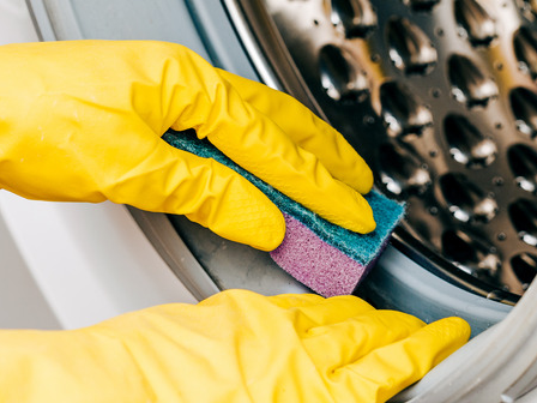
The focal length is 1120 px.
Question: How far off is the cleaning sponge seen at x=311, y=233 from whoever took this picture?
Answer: 0.410 m

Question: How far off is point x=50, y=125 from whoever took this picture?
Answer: 0.362 m

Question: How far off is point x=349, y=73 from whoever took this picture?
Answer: 0.448 m

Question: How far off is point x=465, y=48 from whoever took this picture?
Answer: 0.408 m

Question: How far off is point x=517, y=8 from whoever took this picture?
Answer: 0.390 m

